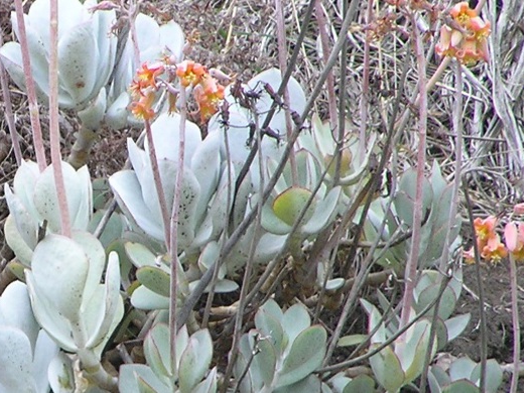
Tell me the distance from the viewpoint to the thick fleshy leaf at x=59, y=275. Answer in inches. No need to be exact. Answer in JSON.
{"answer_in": 41}

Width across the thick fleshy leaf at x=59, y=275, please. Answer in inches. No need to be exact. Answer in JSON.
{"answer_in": 2}

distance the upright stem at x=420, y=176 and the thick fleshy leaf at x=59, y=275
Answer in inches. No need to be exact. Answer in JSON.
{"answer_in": 13}

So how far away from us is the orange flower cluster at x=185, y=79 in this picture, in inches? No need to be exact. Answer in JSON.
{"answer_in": 41}

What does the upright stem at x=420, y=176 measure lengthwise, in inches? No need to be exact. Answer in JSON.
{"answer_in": 10}

